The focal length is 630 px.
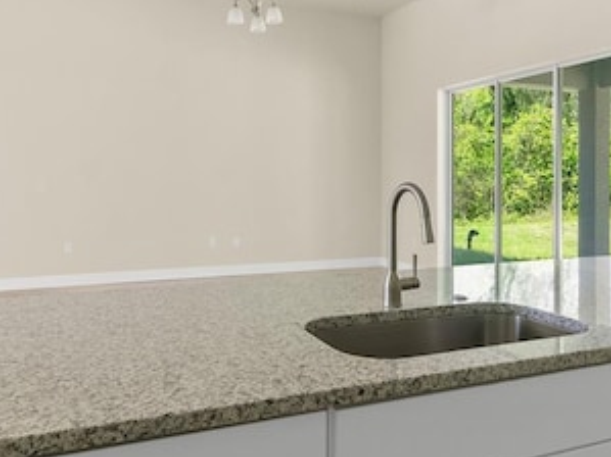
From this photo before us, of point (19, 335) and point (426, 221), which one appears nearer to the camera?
point (19, 335)

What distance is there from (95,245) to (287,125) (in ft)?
8.34

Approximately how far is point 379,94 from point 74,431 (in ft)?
24.3

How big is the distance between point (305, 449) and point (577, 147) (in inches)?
187

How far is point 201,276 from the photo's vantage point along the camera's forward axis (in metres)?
7.17

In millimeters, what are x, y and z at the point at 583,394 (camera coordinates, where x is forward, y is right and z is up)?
(1252, 545, -323)

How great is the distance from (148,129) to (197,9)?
147 centimetres

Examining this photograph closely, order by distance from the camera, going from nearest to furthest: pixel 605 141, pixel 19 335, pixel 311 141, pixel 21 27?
pixel 19 335 → pixel 605 141 → pixel 21 27 → pixel 311 141

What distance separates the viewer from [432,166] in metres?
7.02

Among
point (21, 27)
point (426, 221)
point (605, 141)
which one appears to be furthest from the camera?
point (21, 27)

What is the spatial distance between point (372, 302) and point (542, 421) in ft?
1.86

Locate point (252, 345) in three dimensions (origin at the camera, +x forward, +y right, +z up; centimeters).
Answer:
(126, -10, -23)

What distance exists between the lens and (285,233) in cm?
754

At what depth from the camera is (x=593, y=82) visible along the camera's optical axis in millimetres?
4947

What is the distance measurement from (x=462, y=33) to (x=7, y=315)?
5.72 m

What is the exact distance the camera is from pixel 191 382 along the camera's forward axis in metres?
1.04

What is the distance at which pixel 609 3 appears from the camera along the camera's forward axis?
459 centimetres

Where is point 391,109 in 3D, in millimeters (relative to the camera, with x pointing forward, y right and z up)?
(7725, 1067, 1492)

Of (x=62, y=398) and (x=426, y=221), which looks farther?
(x=426, y=221)

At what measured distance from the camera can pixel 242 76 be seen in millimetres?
7193

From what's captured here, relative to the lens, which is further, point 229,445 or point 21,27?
point 21,27

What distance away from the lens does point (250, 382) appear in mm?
1036

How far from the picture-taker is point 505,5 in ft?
18.6
